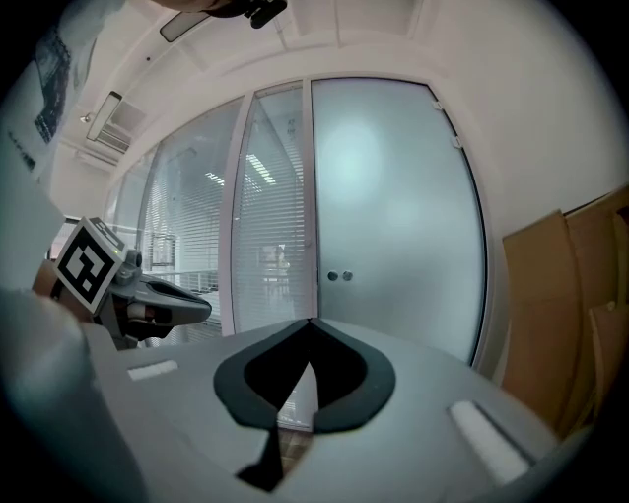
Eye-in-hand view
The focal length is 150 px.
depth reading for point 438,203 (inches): 22
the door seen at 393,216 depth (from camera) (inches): 23
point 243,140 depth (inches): 27
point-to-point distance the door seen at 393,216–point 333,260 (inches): 13
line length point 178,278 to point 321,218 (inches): 36
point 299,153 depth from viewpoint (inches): 25
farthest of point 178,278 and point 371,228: point 178,278
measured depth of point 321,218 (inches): 25
